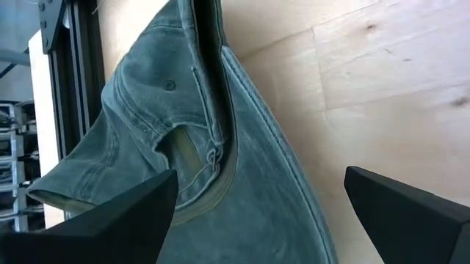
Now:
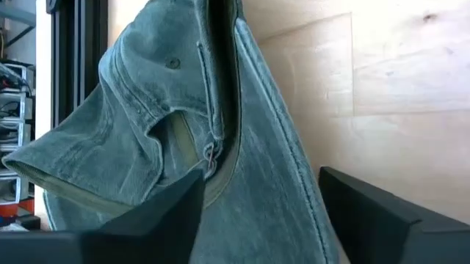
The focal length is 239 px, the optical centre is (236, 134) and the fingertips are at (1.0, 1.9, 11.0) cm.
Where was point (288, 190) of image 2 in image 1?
[281, 176]
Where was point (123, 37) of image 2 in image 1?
[122, 68]
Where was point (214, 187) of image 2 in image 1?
[220, 187]
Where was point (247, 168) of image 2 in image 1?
[246, 165]
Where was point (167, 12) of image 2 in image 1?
[158, 42]
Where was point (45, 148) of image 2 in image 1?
[63, 175]
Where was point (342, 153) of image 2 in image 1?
[321, 141]
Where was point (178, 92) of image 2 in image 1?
[177, 110]
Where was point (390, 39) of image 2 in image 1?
[344, 47]
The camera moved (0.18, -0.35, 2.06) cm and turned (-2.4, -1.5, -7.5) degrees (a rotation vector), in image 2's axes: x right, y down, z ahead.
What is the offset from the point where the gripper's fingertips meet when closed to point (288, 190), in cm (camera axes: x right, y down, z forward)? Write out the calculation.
Same point in image 1: (281, 176)
Lens distortion: small
Without the rotation = (281, 176) rotated by (2.4, 1.5, 7.5) degrees = (282, 172)
Parallax in y = 172 - 190 = -18 px
Pixels from centre = 172 - 134 = 38 px
Depth = (focal length · move down - pixels from centre · move ahead) / parallax = (239 · (-0.35) - 38 · 2.06) / (-18) = (-83.65 - 78.28) / (-18) = -161.93 / (-18) = 9.0 cm
Right of the camera = (x - centre x) · depth / focal length = (288 - 236) · 9.0 / 239 = 2.0 cm
Down from the camera = (y - centre y) · depth / focal length = (190 - 134) · 9.0 / 239 = 2.1 cm
Offset = (right, down, depth) - fingertips = (2.0, 2.1, 9.0) - (1.0, 1.9, 11.0) = (1.0, 0.2, -2.0) cm
Is that point where the fingertips would close? yes
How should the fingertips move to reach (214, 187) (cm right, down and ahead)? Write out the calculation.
Same point in image 1: (220, 187)
Lens distortion: small
Without the rotation = (220, 187) rotated by (2.4, 1.5, 7.5) degrees = (220, 174)
Parallax in y = 174 - 187 = -13 px
Pixels from centre = 174 - 134 = 40 px
Depth = (focal length · move down - pixels from centre · move ahead) / parallax = (239 · (-0.35) - 40 · 2.06) / (-13) = (-83.65 - 82.4) / (-13) = -166.05 / (-13) = 12.8 cm
Right of the camera = (x - centre x) · depth / focal length = (214 - 236) · 12.8 / 239 = -1.2 cm
Down from the camera = (y - centre y) · depth / focal length = (187 - 134) · 12.8 / 239 = 2.8 cm
Offset = (right, down, depth) - fingertips = (-1.2, 2.8, 12.8) - (1.0, 1.9, 11.0) = (-2.2, 0.9, 1.8) cm
Is that point where the fingertips would close? maybe
